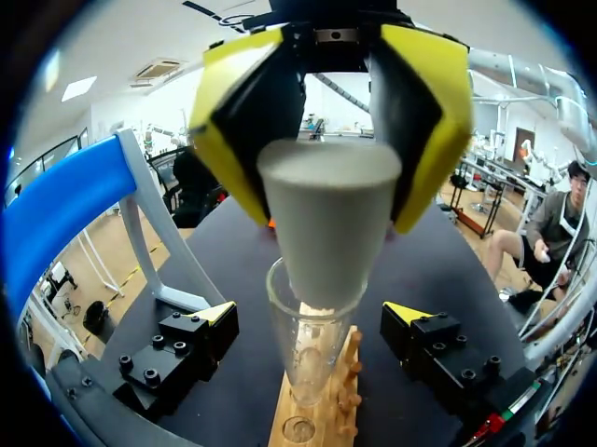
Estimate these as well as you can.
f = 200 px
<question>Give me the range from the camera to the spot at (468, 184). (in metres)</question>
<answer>2.996</answer>
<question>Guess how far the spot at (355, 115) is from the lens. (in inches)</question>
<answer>167.2</answer>
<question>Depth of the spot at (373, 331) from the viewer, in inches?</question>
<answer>9.2</answer>
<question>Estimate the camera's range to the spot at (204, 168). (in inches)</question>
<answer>38.8</answer>
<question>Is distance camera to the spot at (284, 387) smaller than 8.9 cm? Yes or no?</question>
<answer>No.</answer>
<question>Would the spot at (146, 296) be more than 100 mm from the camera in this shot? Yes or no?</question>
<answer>Yes.</answer>
